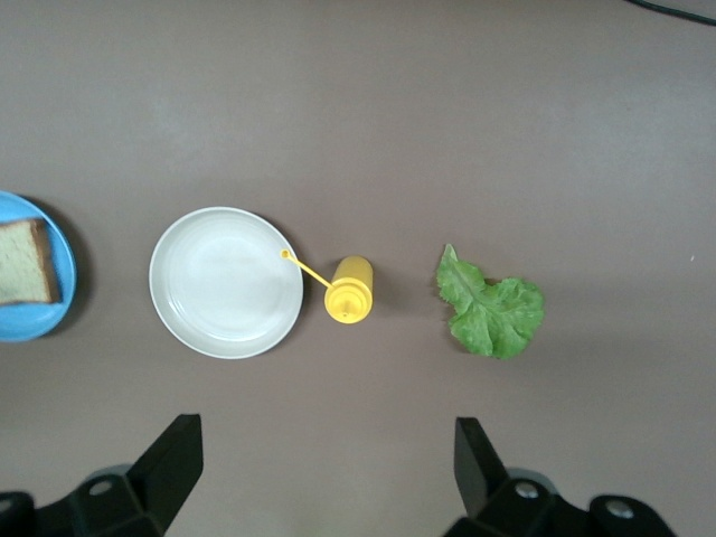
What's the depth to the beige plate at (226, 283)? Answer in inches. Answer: 22.5 inches.
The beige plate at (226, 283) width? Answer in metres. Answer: 0.175 metres.
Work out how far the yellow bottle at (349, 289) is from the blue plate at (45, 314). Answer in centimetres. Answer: 44.4 centimetres.
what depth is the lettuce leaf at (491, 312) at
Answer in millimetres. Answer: 558 millimetres.
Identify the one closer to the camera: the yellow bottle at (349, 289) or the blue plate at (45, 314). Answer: The yellow bottle.
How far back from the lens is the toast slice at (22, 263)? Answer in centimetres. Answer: 55.1 centimetres.
